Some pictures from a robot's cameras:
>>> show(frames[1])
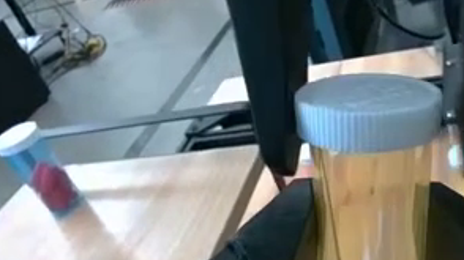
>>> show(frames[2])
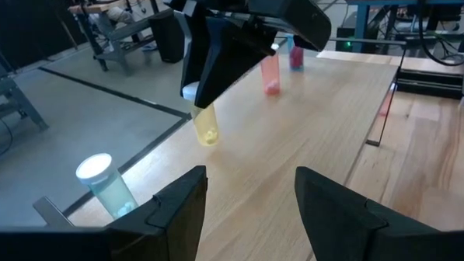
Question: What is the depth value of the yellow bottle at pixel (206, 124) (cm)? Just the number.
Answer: 25

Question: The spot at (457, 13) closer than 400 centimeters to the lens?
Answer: Yep

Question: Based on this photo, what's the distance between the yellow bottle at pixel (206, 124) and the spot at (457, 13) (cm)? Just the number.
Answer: 334

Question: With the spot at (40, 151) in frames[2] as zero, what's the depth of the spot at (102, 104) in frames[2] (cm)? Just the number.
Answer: 52

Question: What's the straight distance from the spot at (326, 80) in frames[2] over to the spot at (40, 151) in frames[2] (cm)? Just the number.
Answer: 254

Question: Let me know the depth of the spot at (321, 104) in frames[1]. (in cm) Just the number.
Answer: 9

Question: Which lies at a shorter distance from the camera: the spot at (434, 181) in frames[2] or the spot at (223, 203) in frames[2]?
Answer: spot at (223, 203) in frames[2]

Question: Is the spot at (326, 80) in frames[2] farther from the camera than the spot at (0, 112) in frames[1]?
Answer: Nope

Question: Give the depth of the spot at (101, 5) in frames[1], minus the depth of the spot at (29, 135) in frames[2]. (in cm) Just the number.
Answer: 255

